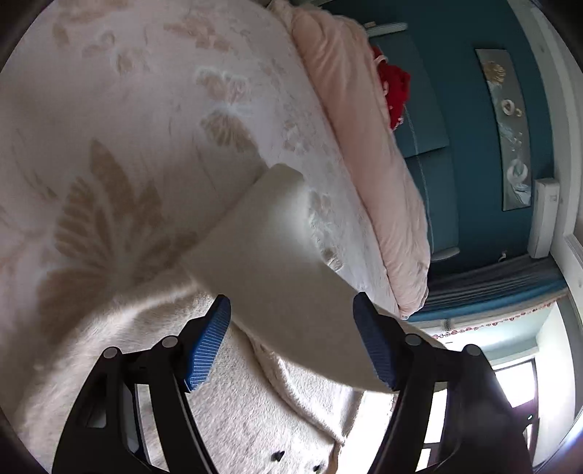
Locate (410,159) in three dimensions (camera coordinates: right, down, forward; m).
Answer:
(0.828, -0.540, 1.327)

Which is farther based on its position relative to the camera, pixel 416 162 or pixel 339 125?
pixel 416 162

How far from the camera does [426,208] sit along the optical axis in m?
1.507

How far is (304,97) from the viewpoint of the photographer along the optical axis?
463 millimetres

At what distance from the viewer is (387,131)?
66.1 cm

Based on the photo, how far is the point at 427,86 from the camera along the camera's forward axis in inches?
39.85

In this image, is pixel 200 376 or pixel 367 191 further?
pixel 367 191

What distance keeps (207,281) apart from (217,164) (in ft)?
0.378

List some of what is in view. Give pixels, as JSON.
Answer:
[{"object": "smooth pale panel", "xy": [277, 237]}]

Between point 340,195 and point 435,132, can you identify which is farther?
point 435,132

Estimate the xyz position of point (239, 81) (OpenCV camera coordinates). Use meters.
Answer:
(-0.070, -0.220, 0.254)

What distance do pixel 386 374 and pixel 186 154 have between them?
0.685ft

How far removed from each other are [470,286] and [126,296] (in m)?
2.357

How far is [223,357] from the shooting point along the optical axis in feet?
0.554

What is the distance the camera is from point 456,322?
1541 millimetres

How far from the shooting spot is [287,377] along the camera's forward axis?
0.743ft

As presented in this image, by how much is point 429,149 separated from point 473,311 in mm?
1464

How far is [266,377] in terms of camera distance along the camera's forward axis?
0.209m
